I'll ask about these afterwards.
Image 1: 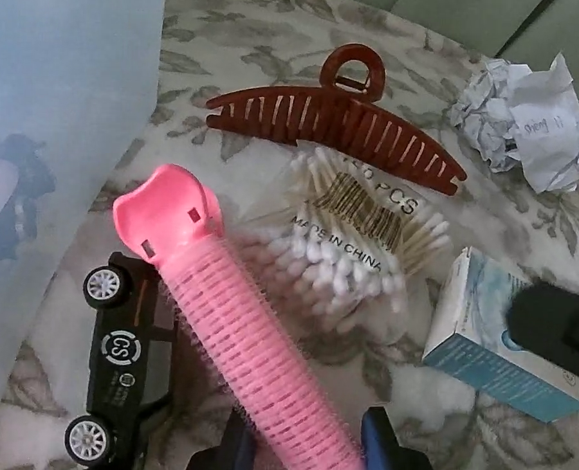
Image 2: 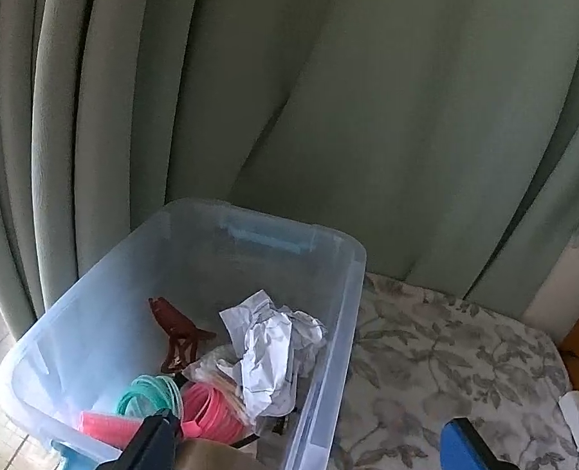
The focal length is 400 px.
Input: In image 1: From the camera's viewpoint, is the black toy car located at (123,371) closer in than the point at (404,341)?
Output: Yep.
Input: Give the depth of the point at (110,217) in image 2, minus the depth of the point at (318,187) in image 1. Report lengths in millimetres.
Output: 183
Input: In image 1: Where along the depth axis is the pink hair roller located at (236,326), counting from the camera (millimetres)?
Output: 102
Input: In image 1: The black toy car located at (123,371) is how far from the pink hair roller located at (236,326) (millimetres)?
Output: 33
